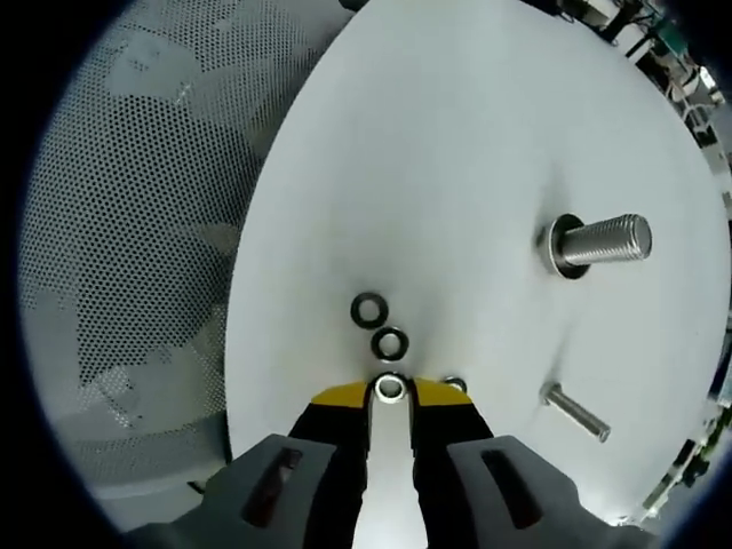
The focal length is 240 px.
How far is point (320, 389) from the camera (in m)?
0.12
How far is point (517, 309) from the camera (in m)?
0.12
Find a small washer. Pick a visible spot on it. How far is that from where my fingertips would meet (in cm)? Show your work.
Where the fingertips would meet: at (403, 374), depth: about 12.8 cm
Small washer: at (364, 297), depth: about 12.2 cm
Forward = object depth - fingertip depth = 12.2 - 12.8 = -0.6 cm
Right of the fingertips: about -2.1 cm
Down from the fingertips: about -4.4 cm
Distance = sqrt(forward^2 + right^2 + down^2) = sqrt((-0.6)^2 + (-2.1)^2 + (-4.4)^2) = 4.9 cm
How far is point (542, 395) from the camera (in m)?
0.12
